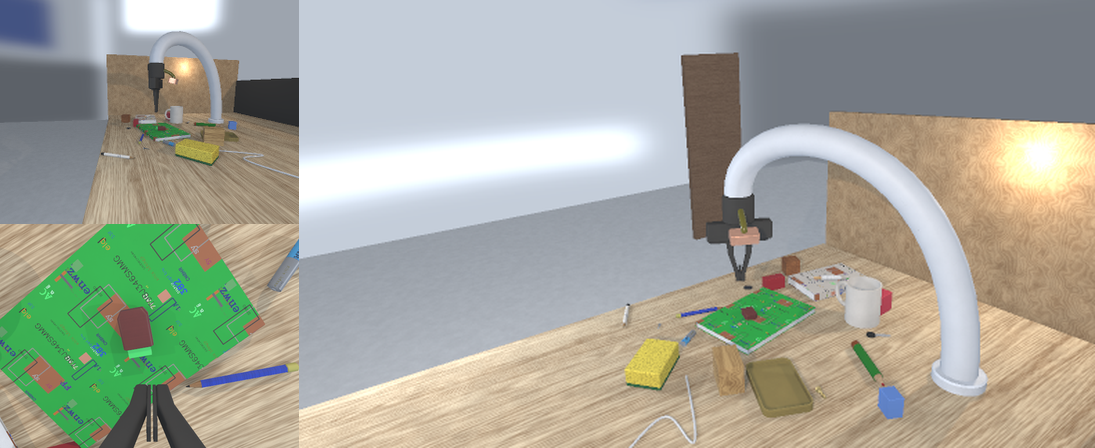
- What is the true 3D distance from the book located at (85, 305) to the battery located at (287, 266) (inches)? Reply in plain English.
- The Euclidean distance from the book located at (85, 305) to the battery located at (287, 266) measures 8 inches.
- depth from camera for pixel (262, 436)
I need it in inches. Reply in plain English.
- Looking through the camera, pixel (262, 436) is about 10 inches away.
- From where this photo was taken, how far away is the book located at (85, 305) (inches)? Reply in plain English.
- The z-distance from the camera to the book located at (85, 305) is 8 inches.
- depth of the plug located at (136, 332)
I need it in inches. Reply in plain English.
- The range from the camera to the plug located at (136, 332) is 8 inches.
- Quick one: depth of the battery located at (287, 266) (inches)? Reply in plain English.
- Measured from the camera, the battery located at (287, 266) is 8 inches away.
- Please estimate how far the plug located at (136, 332) lies from the pencil located at (246, 376). I need it in inches. Reply in plain English.
- distance from the plug located at (136, 332) to the pencil located at (246, 376) is roughly 5 inches
- Depth to pixel (130, 243), please. I need it in inches. Reply in plain English.
- In this image, the depth of pixel (130, 243) is roughly 8 inches.
- Is the distance from the camera to pixel (6, 405) smaller than the distance from the camera to pixel (92, 274)? Answer yes or no.
- No.
